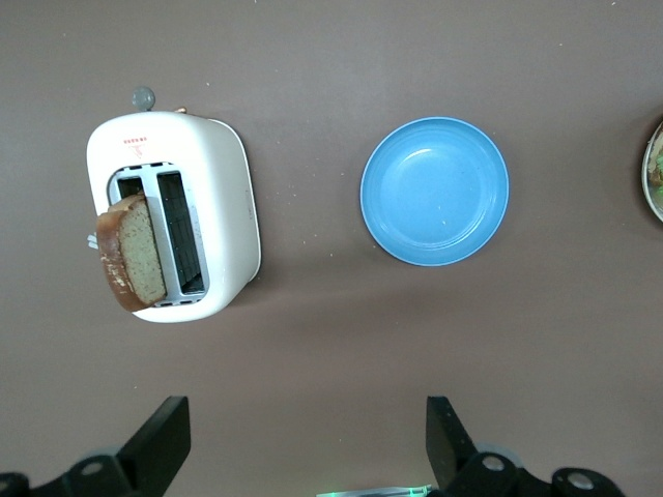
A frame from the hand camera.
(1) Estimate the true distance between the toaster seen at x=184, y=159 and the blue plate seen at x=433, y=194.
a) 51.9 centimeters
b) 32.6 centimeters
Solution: b
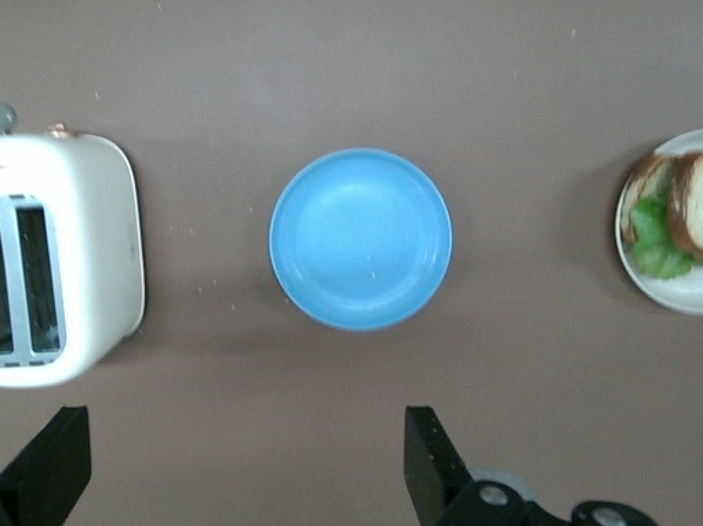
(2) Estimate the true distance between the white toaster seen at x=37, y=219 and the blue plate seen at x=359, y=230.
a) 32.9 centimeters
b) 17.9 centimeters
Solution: a
